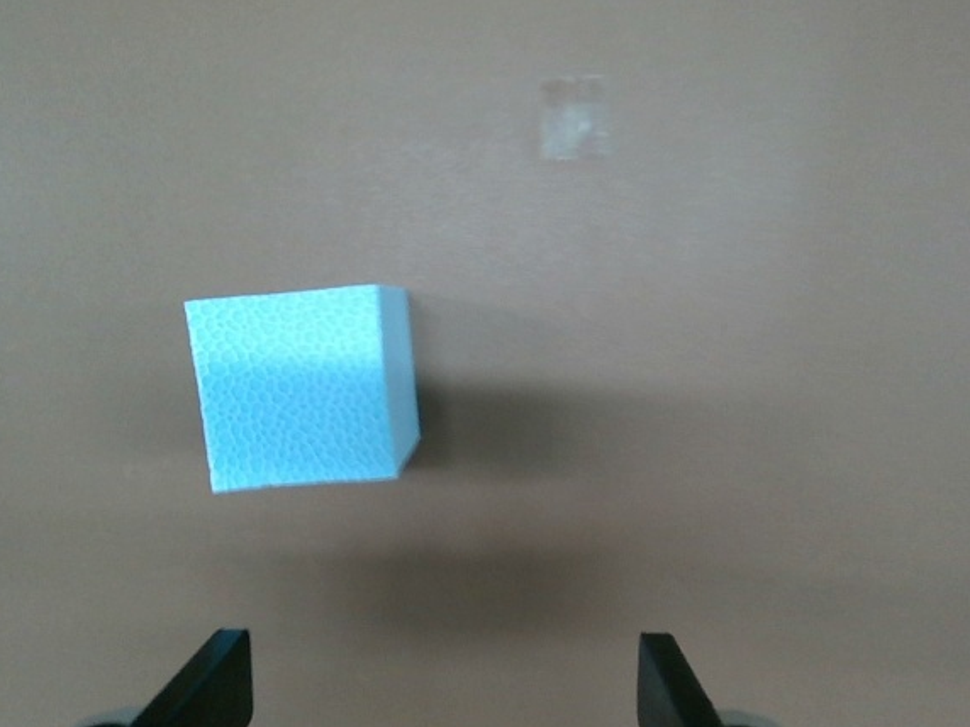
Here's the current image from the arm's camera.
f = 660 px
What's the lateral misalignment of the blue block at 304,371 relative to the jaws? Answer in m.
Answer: Close to 0.041 metres to the left.
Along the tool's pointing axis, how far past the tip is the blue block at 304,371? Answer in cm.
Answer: 2.3 centimetres in the pointing direction.
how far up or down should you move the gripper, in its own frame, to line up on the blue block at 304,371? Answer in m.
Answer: Go 0.067 metres up.
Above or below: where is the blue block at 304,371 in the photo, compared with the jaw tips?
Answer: In the photo, the blue block at 304,371 is above the jaw tips.
